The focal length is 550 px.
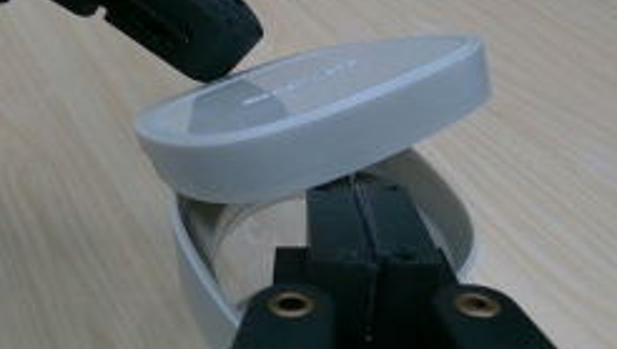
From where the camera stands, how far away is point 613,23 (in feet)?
1.352

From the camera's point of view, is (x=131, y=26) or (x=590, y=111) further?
(x=590, y=111)

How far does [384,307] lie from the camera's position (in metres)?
0.074

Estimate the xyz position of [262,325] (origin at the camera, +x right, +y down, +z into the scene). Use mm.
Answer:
(-6, 18, 65)

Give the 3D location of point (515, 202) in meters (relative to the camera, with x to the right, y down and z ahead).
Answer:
(0.109, 0.015, 0.289)

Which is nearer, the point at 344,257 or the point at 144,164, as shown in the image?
the point at 344,257

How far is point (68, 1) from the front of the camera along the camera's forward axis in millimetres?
139

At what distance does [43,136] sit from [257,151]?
24.2cm

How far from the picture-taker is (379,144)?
0.317 feet

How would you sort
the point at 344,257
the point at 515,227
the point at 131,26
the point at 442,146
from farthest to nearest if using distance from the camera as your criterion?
1. the point at 442,146
2. the point at 515,227
3. the point at 131,26
4. the point at 344,257

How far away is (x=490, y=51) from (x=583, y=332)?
0.204 metres

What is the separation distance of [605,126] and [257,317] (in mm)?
331

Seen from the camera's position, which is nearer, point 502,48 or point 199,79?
point 199,79

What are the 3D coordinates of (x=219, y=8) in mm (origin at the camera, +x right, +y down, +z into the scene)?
(-25, -47, 154)

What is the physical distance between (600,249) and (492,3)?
0.720 feet

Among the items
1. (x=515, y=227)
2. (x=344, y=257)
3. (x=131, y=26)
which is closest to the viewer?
(x=344, y=257)

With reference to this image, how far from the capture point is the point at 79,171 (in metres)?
0.278

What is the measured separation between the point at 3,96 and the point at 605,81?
37.7cm

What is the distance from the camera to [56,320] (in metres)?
0.226

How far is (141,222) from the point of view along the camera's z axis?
26.2 centimetres

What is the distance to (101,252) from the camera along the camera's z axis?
24.9cm

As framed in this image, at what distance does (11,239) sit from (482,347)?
24.5 centimetres

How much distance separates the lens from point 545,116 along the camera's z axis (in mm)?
336
